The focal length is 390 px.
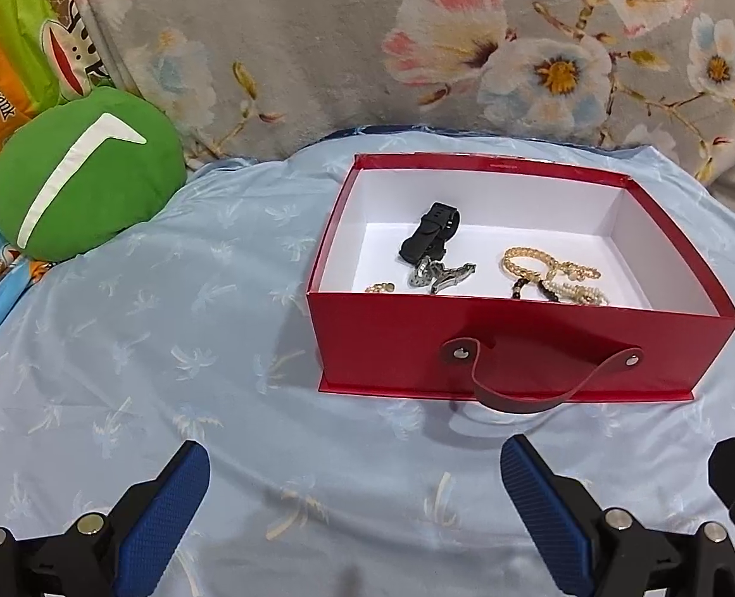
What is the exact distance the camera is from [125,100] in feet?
1.714

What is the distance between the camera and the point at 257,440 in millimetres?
253

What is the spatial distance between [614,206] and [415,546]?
1.399ft

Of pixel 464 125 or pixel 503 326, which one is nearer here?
pixel 503 326

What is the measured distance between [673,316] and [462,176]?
0.272 meters

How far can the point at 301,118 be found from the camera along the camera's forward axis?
577 millimetres

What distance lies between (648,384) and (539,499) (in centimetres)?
24.4

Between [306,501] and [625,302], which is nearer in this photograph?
[306,501]

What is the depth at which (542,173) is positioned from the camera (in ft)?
1.286

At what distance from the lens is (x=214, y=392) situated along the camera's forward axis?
0.287 meters

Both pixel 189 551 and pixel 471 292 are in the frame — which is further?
pixel 471 292

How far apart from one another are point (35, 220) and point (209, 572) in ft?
1.849

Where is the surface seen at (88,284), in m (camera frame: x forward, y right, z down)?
(0.425, -0.372, -0.026)

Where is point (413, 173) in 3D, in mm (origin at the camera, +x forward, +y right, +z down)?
(415, 52, -139)

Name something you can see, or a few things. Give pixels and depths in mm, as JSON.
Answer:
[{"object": "blue sheet", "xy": [163, 375], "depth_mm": 301}, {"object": "black strap", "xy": [430, 231], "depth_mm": 392}, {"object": "red box", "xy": [523, 356], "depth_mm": 240}, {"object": "silver clasp", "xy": [441, 275], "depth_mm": 366}]

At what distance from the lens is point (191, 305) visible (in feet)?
1.223

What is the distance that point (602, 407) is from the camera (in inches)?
9.94

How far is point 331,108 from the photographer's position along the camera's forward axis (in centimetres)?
56.5
